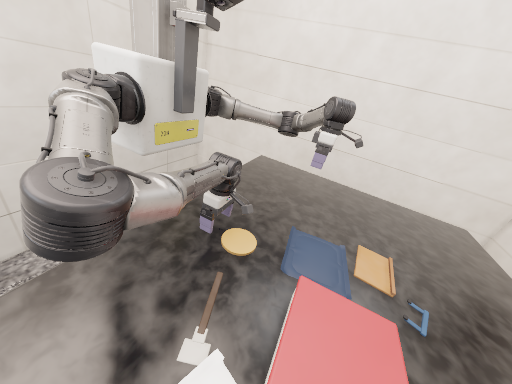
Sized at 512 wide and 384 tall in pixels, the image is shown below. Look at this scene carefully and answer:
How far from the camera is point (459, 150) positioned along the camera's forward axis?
1540 millimetres

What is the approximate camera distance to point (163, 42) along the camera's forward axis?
1.859 feet

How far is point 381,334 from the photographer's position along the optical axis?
390 mm

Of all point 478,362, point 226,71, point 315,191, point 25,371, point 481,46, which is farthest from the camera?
point 226,71

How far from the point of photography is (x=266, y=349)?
384 millimetres

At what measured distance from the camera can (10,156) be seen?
1083 mm

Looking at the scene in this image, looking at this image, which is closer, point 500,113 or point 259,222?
point 259,222

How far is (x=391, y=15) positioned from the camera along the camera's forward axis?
1423 millimetres

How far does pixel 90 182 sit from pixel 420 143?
2107 millimetres

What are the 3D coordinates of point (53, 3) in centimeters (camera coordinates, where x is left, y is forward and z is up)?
(103.4, 101.4, 96.2)

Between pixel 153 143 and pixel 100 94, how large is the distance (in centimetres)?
22.4

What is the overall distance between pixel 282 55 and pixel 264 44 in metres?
0.20

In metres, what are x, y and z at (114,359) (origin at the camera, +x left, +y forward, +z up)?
(0.231, 0.324, -0.273)

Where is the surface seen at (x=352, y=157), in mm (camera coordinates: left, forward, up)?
(-905, 1863, 324)

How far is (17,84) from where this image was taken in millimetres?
1009

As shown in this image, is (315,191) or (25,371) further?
(315,191)

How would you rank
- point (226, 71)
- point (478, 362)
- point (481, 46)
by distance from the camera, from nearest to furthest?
point (478, 362) < point (481, 46) < point (226, 71)

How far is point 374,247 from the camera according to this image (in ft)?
2.46

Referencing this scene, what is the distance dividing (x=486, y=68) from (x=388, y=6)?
78.3cm

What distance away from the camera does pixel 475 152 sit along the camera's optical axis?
150.7 centimetres

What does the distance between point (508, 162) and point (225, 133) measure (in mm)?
2413

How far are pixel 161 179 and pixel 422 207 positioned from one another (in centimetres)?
220.8

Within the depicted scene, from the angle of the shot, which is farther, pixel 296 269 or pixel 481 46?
pixel 481 46
